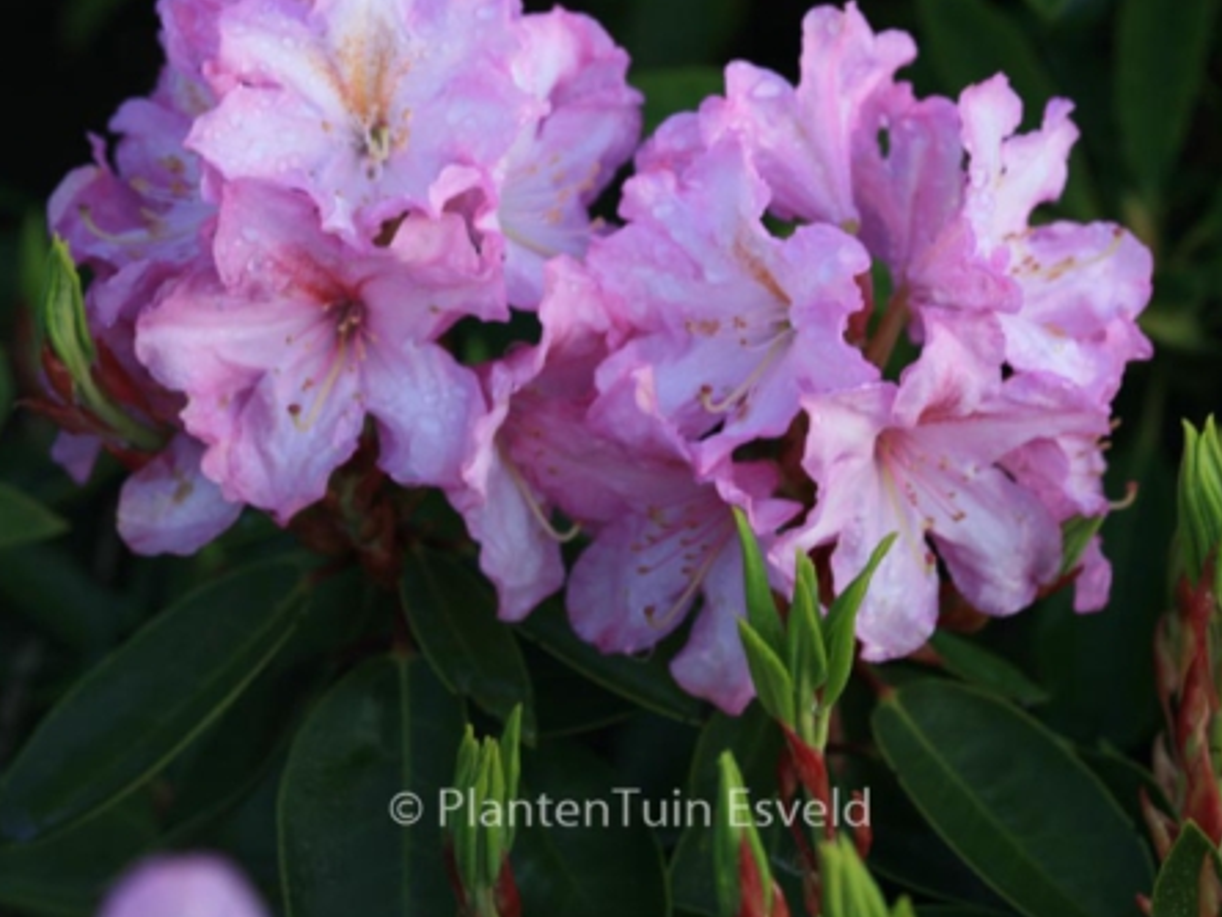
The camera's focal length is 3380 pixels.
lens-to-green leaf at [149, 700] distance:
73.9 centimeters
